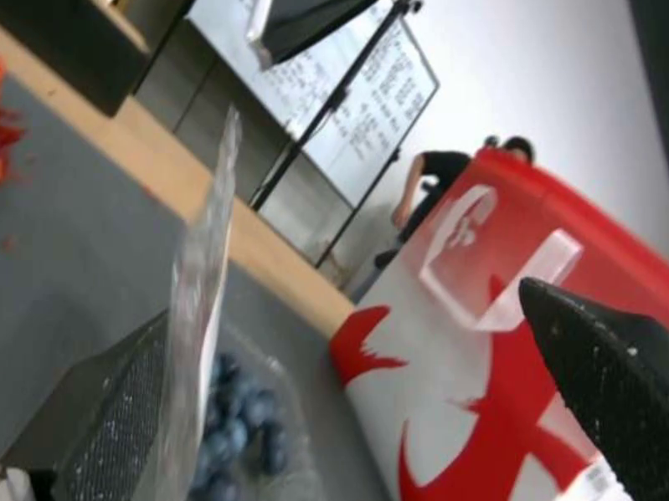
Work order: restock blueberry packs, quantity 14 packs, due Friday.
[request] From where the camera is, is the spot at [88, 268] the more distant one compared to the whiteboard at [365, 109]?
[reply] No.
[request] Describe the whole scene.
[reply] A tilted view shows a grey tabletop with a light wooden edge, where dark blue berries sit in clear plastic between two dark gripper fingers. A red and white container with a clear handle-like piece stands on the right. Behind it are a whiteboard covered in writing, a black stand and a person in dark clothing against a pale wall.
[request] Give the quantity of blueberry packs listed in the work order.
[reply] 14 packs
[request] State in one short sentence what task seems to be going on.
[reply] A gripper seems to be handling a clear plastic bag or package near some blueberries on a table.
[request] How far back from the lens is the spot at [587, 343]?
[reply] Around 94 millimeters.
